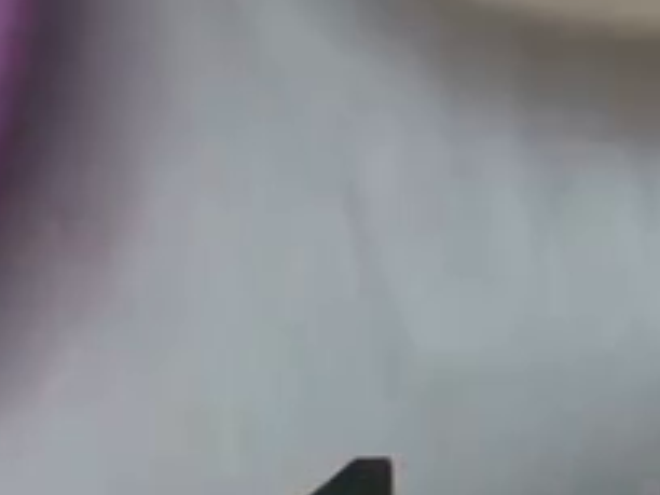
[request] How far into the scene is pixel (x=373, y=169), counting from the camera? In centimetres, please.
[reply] The depth is 18.1 cm.
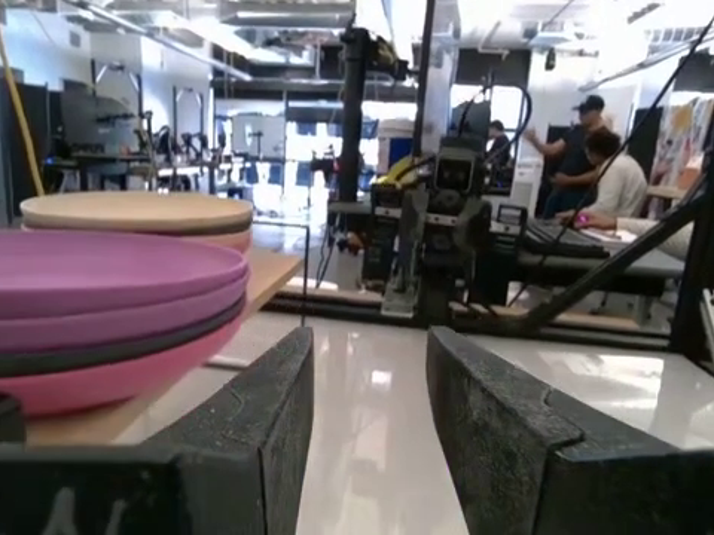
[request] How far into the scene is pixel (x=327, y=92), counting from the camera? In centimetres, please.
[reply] The depth is 479.1 cm.
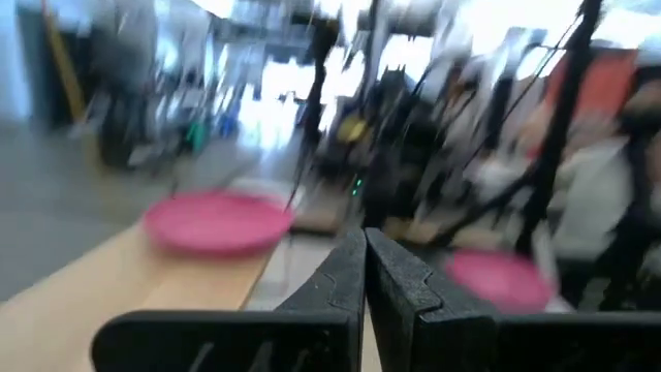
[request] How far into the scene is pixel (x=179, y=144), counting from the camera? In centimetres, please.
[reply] The depth is 392.2 cm.
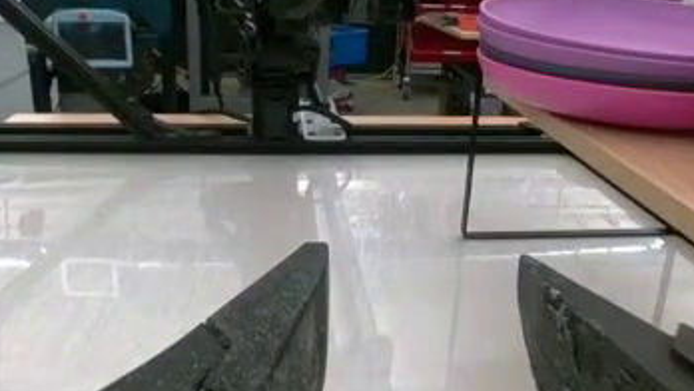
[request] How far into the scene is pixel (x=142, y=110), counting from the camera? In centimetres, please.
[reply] The depth is 71.7 cm.
